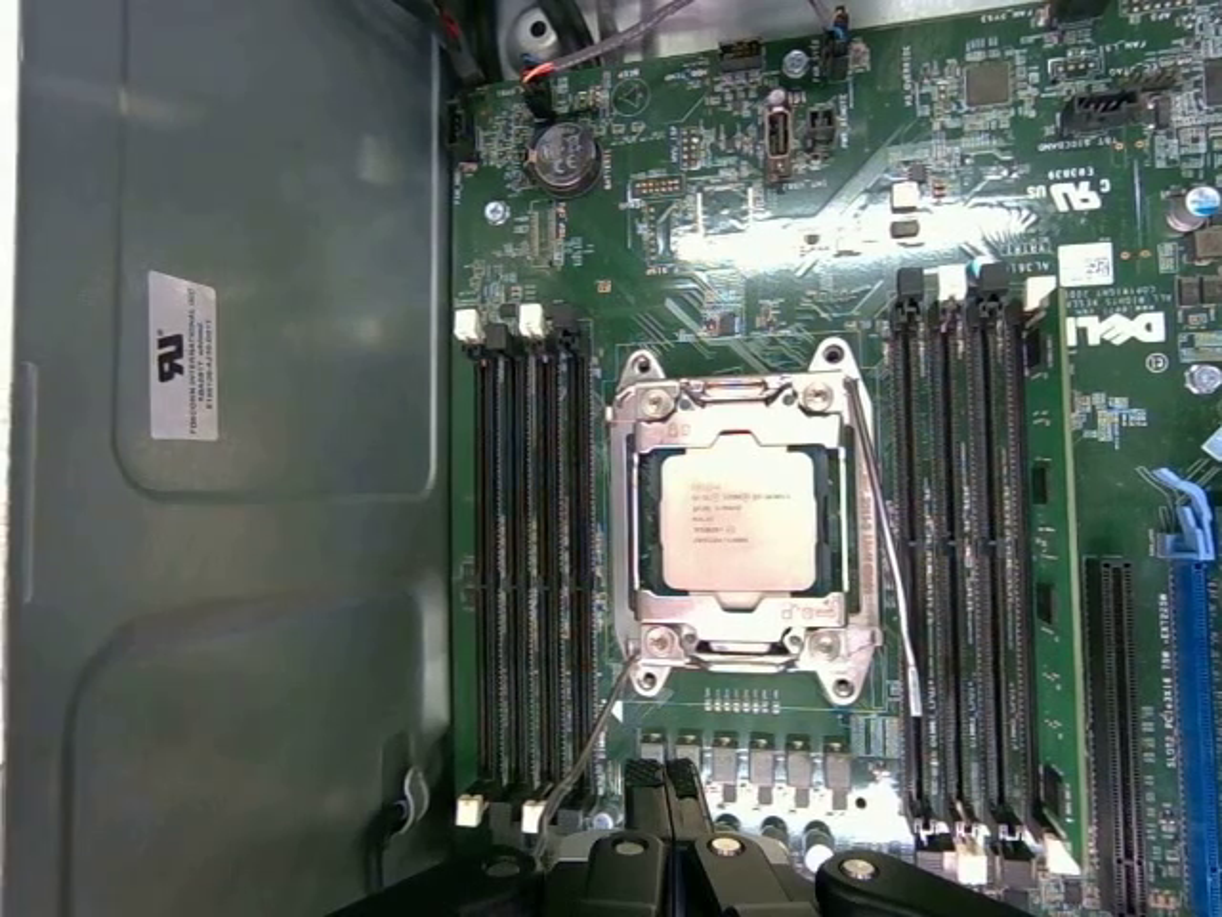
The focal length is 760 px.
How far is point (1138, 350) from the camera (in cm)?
19.8
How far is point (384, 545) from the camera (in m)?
0.210
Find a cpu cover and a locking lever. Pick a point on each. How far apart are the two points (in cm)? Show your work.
Cpu cover: at (737, 394), depth ≈ 21.6 cm
Locking lever: at (583, 751), depth ≈ 22.6 cm
Difference in the image plane ≈ 11.5 cm
Depth difference = 22.6 - 21.6 = 1.0 cm
Straight-line distance = √(difference in the image plane² + depth difference²) = √(11.5² + 1.0²) = 11.5 cm
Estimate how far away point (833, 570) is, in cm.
20.9
